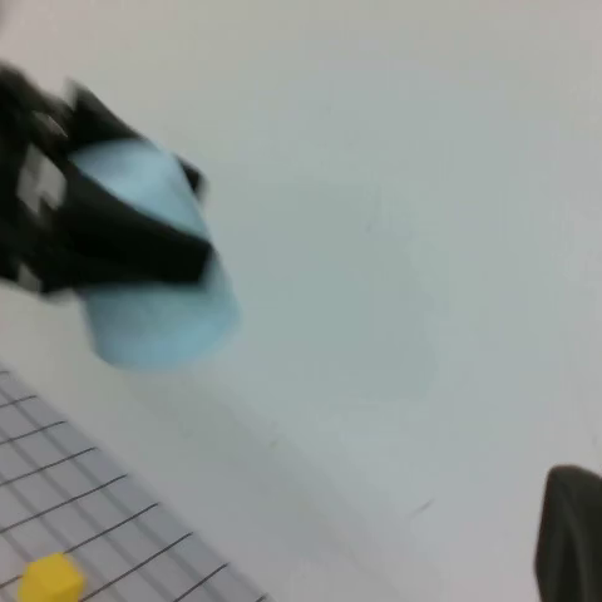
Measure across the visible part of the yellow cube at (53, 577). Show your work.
Actual span ≈ 4.3 cm
Endpoints: (23, 577), (83, 577)
Span in the image = 83 - 23 = 60 px
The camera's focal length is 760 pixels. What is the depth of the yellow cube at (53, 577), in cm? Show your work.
Distance = focal length · actual span / span in the image = 760 · 4.3 / 60 = 54.5 cm
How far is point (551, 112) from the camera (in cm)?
48.8
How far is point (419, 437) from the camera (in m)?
0.579
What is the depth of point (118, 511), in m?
0.679
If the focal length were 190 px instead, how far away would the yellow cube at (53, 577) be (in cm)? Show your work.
Distance = focal length · actual span / span in the image = 190 · 4.3 / 60 = 13.6 cm
